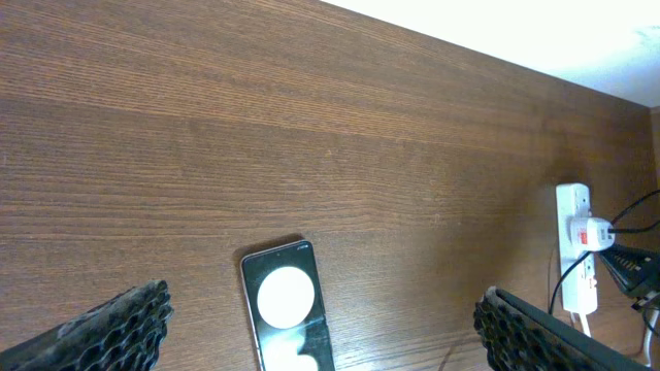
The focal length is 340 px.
With the gripper as reference, the phone at pixel <278, 269> sits to the left.
The gripper's remaining advance to be level with the phone at pixel <278, 269> is 177mm.
